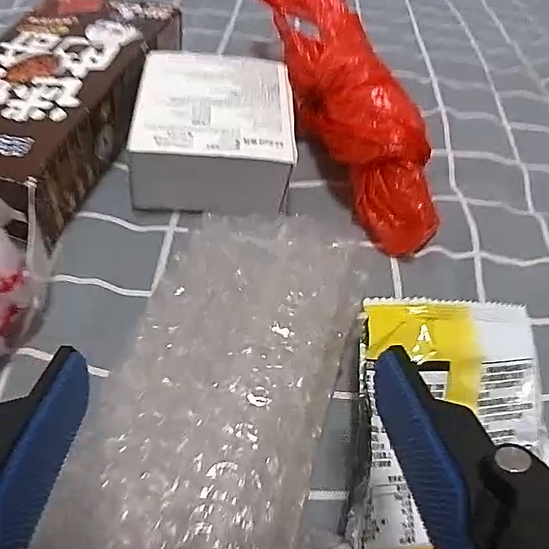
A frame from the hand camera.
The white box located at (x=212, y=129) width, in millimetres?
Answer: Just about 71 mm.
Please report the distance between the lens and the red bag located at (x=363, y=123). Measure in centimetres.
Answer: Roughly 21.2 cm.
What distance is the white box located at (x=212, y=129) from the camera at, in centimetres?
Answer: The depth is 21.4 cm.
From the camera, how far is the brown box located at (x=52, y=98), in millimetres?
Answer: 212 mm.
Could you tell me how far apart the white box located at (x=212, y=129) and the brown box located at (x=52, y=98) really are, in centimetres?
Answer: Close to 7.4 cm.
